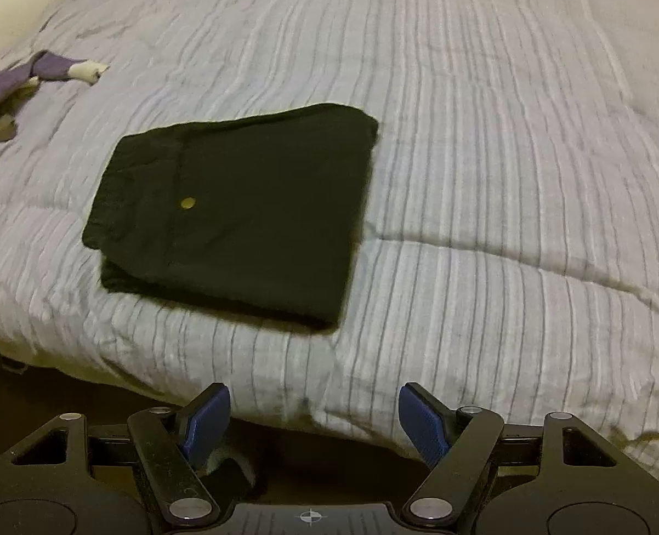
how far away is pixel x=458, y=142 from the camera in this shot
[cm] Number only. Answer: 44.8
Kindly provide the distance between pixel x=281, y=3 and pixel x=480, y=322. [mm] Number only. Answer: 688
